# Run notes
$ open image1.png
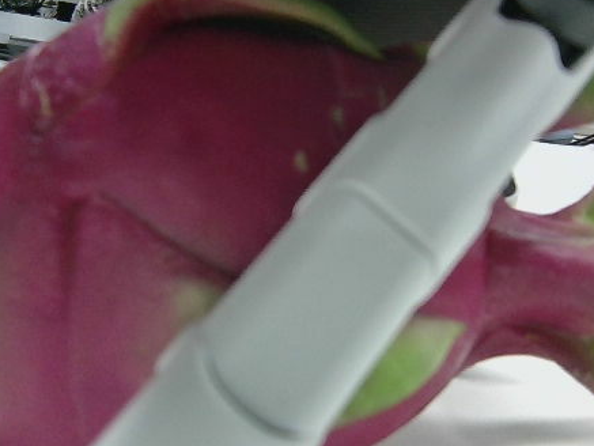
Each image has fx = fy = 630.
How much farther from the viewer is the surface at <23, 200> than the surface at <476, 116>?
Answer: Around 28 mm
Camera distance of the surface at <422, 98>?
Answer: Around 69 mm
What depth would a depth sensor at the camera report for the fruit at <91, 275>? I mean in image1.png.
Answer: Around 93 mm
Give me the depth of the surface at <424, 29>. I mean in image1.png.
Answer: Around 95 mm
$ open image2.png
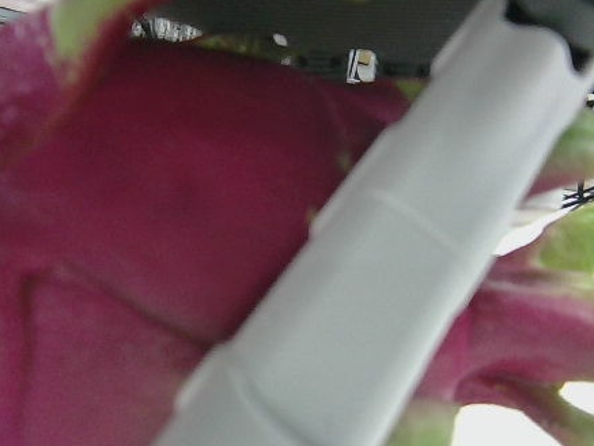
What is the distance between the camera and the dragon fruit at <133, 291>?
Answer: Around 81 mm
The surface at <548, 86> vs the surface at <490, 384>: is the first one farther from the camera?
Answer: No
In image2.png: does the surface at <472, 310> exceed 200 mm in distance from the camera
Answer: No
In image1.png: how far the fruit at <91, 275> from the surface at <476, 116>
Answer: Around 59 mm
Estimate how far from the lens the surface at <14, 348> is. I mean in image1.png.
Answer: Around 98 mm
